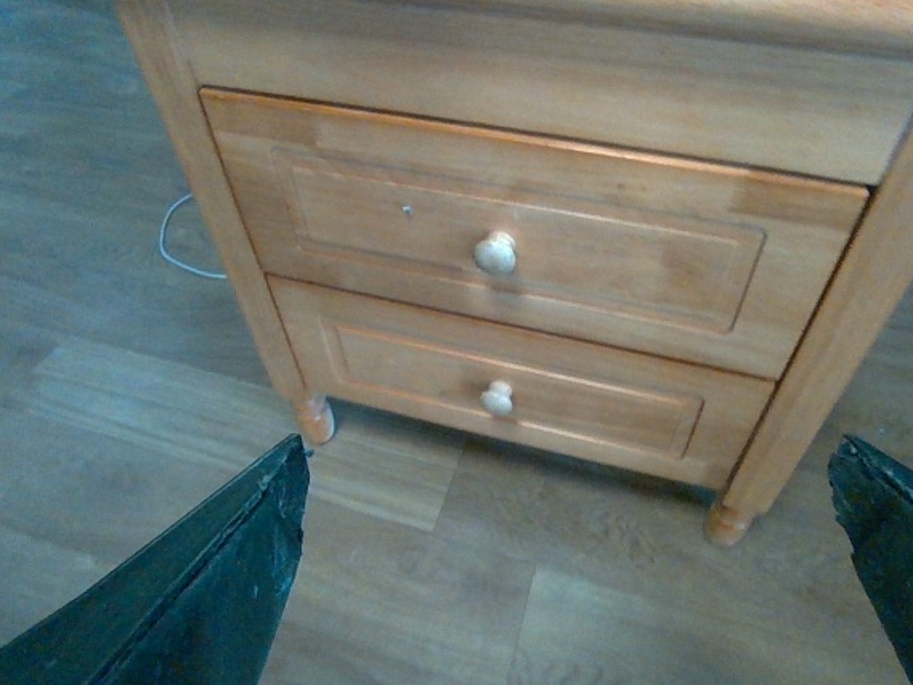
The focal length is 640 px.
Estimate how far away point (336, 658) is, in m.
0.531
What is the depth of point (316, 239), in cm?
43.6
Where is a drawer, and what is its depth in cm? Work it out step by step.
Location: (594, 403)
Edges: (290, 339), (749, 436)
Size in pixels = sqrt((749 - 290)**2 + (436 - 339)**2) = 469 px
Real size ~ 37.0 cm
Depth = focal length * real size / size in pixels = 640 * 37.0 / 469 = 50.5 cm
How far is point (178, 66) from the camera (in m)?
0.365
